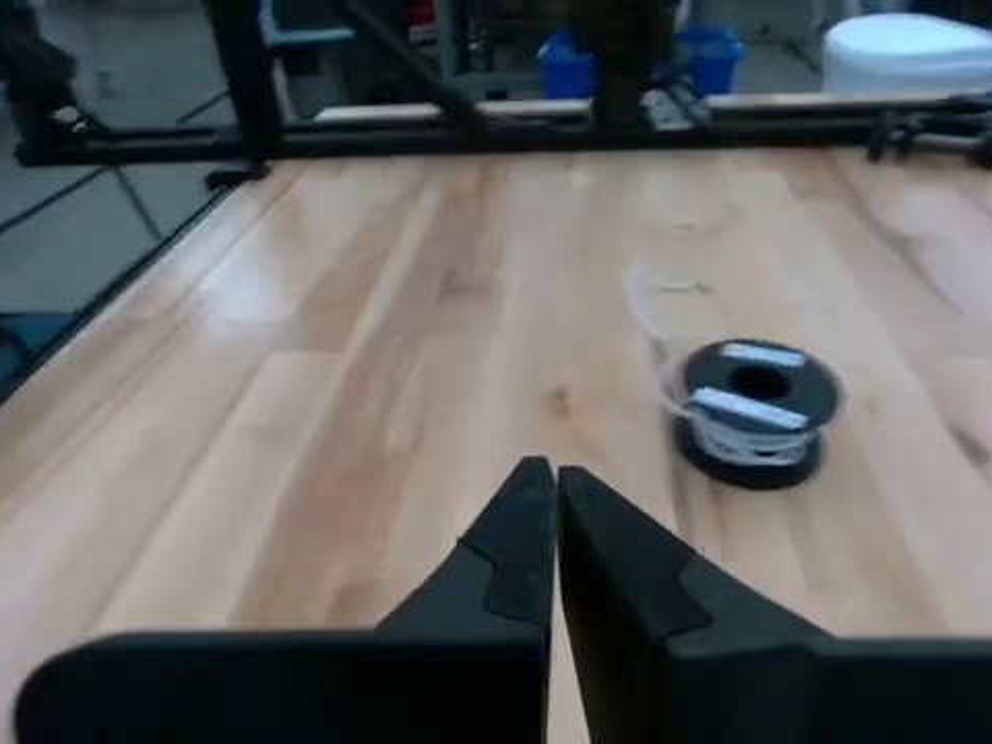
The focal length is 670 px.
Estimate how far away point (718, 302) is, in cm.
40.8
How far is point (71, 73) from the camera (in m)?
0.70
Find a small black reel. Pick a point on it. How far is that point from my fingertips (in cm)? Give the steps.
Where the fingertips would meet: at (557, 490), depth ≈ 10.9 cm
Small black reel: at (763, 389), depth ≈ 29.9 cm
Ahead = object depth − fingertip depth = 29.9 − 10.9 = 19.0 cm
Right of the fingertips ≈ 11.1 cm
Down from the fingertips ≈ -1.3 cm
Total distance = √(ahead² + right² + down²) = √(19.0² + 11.1² + (-1.3)²) = 22.0 cm
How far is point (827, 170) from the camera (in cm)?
56.5
